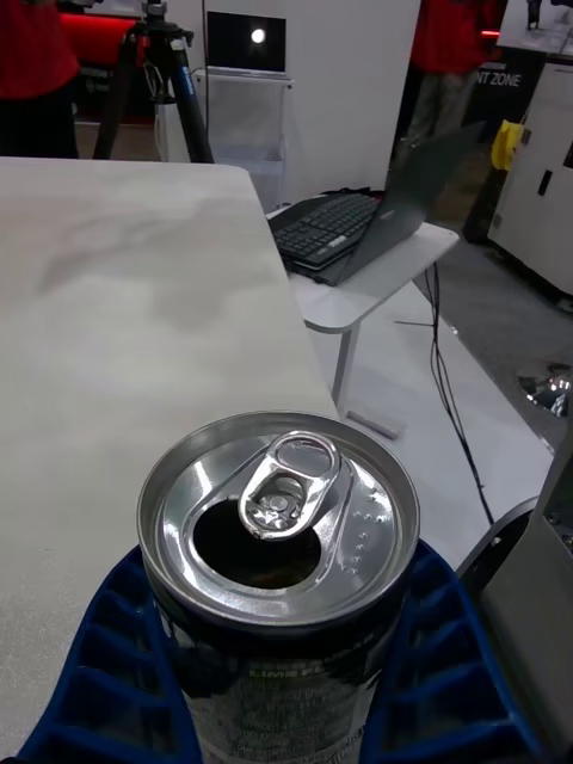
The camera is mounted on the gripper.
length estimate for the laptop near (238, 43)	0.350 metres
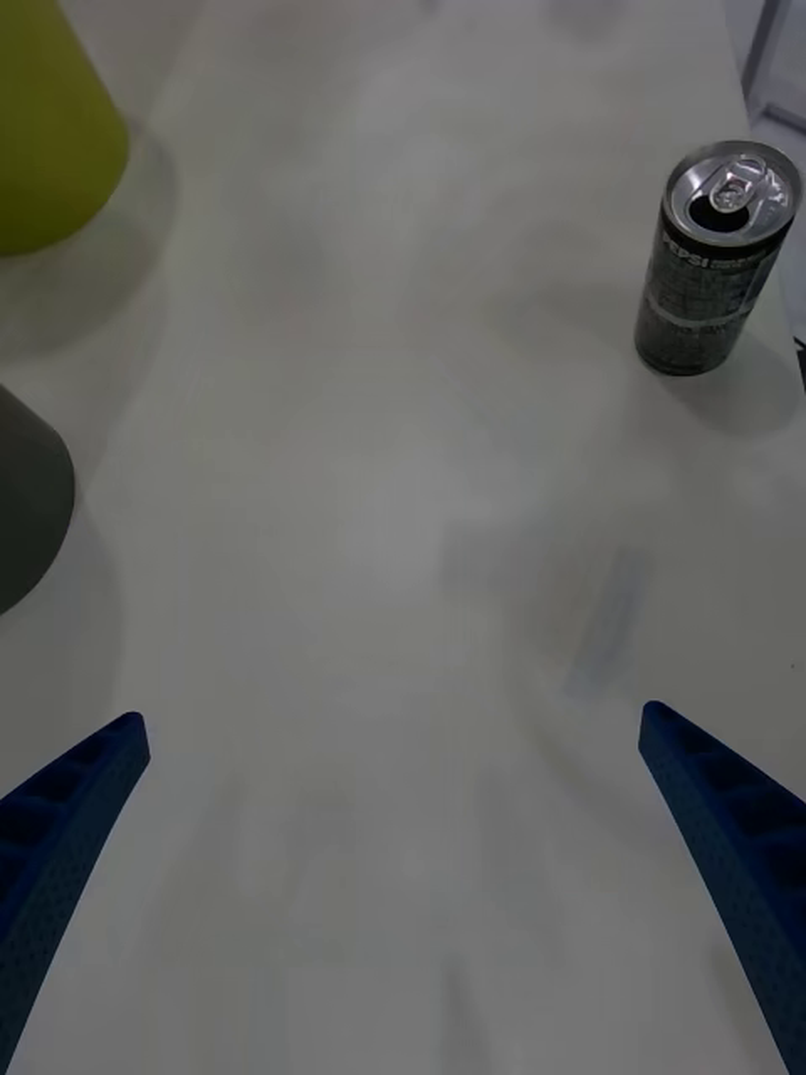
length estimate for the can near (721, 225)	0.110 metres
